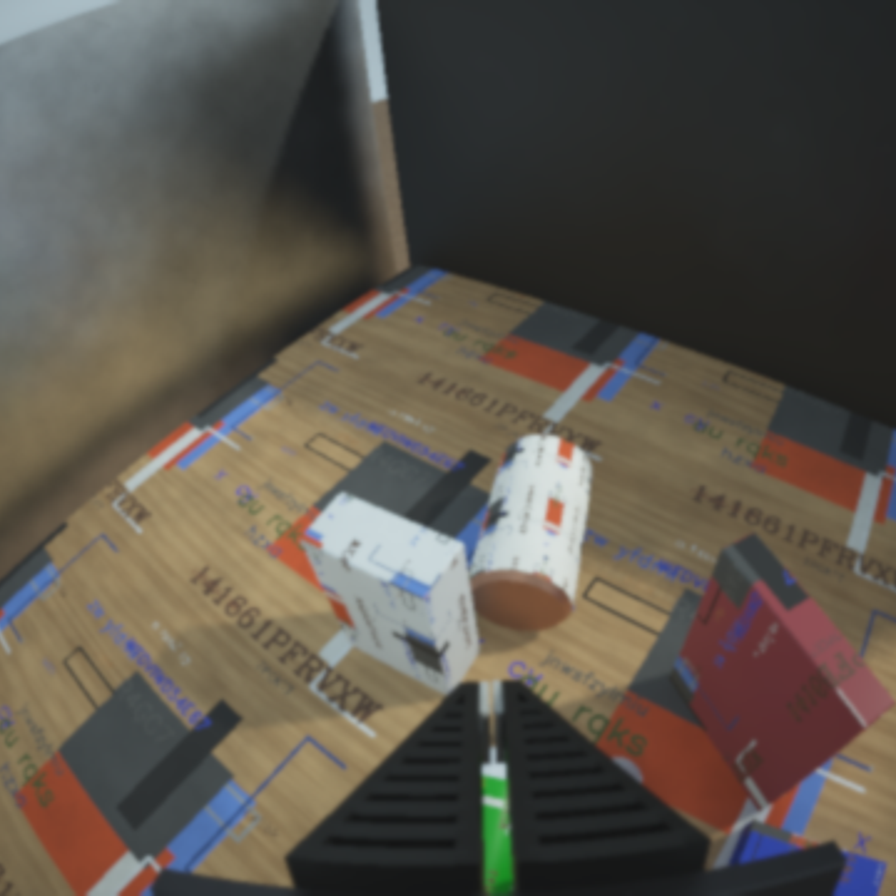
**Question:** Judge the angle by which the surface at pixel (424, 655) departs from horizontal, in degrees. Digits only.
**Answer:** 90

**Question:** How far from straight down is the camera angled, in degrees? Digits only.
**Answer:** 46

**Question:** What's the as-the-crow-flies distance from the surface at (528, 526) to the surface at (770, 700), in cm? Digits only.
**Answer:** 17.3

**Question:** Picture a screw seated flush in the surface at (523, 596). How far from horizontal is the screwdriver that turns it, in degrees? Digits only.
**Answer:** 1

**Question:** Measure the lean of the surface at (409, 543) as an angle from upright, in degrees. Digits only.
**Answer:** 90

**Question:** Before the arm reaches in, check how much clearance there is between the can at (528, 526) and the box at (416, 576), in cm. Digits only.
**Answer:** 1.4

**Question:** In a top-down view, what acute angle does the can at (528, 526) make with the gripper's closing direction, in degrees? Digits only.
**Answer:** 76

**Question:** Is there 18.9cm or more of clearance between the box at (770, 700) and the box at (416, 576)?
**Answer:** nope

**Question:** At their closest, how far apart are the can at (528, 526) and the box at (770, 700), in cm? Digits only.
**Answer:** 7.0

